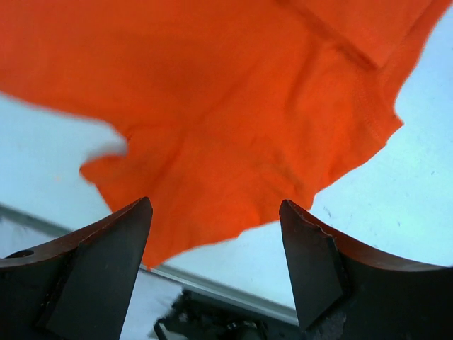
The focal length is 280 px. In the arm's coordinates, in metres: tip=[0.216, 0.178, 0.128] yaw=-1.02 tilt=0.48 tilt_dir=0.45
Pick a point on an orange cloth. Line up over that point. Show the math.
Orange cloth: at (245, 103)
Where the gripper would land: (213, 143)
Offset right in the picture ~ 0.028 m
Offset up in the picture ~ 0.036 m
Picture right, in the arm's axes = (cos(yaw), sin(yaw)) = (cos(-1.02), sin(-1.02)) = (0.523, -0.852)
Picture up, in the arm's axes = (-sin(yaw), cos(yaw)) = (0.852, 0.523)
Move = offset right * picture right + offset up * picture up = 0.028 * (0.523, -0.852) + 0.036 * (0.852, 0.523) = (0.045, -0.005) m
Target = tip + move = (0.216, 0.178) + (0.045, -0.005) = (0.261, 0.173) m
Distance to move = sqrt(0.045**2 + (-0.005)**2) = 0.045 m
Lined up before the move (within 0.02 m)? 0.045 >= 0.02, so no
